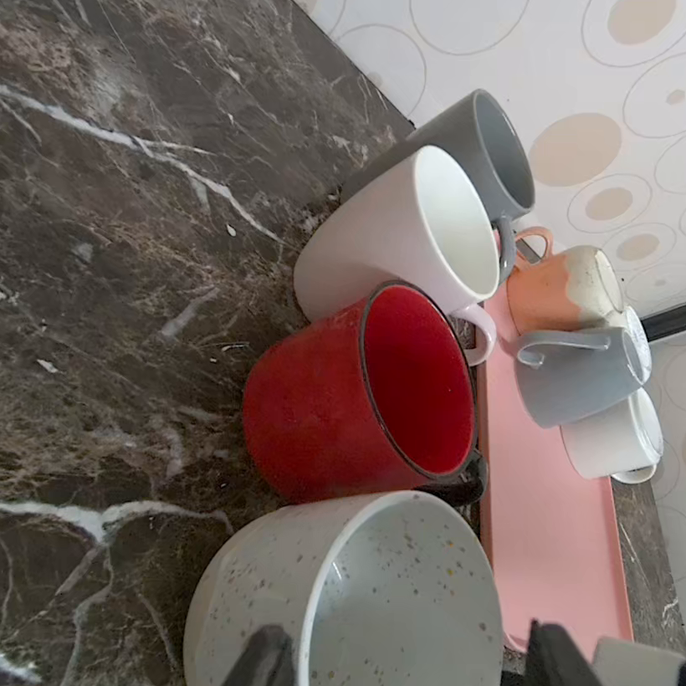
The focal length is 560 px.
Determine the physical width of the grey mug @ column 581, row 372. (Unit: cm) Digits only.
8
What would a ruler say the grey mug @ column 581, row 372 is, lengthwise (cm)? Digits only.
11
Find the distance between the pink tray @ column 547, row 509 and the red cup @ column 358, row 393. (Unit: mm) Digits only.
349
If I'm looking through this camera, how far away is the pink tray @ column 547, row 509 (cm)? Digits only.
51
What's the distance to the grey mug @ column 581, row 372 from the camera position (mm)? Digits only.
514
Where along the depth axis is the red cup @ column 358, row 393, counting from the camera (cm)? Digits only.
22
